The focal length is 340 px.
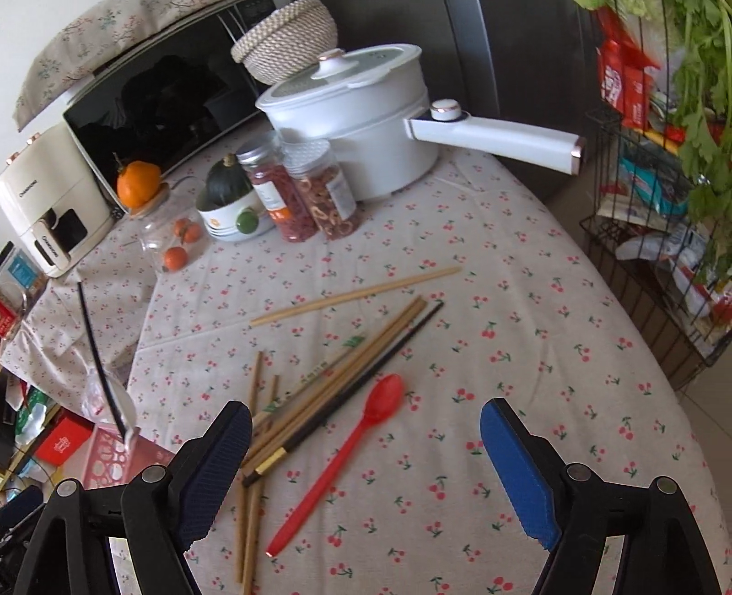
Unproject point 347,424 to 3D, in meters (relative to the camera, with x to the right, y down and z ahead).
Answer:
(-0.018, 0.100, 0.283)

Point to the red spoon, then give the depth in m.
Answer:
[340,462], 0.257 m

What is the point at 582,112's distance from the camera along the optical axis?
0.677m

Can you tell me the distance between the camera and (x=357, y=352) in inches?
12.58

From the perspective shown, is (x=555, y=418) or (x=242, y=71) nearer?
(x=555, y=418)

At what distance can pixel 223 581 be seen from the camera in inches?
8.21

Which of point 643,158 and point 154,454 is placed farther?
point 643,158

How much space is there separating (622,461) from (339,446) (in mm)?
231

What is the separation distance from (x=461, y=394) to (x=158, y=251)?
52.1cm

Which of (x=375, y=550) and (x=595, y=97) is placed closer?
(x=375, y=550)

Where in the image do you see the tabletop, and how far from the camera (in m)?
(525, 321), 0.289 m

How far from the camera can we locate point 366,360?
0.313 metres

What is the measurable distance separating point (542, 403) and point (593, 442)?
0.179ft

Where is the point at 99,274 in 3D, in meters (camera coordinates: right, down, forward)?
(-0.589, -0.074, 0.572)

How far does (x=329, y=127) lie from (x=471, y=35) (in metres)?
0.334

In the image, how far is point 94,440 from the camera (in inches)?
8.64

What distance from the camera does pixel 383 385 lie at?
0.946ft

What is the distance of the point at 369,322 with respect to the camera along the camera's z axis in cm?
34.5

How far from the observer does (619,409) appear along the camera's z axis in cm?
20.6
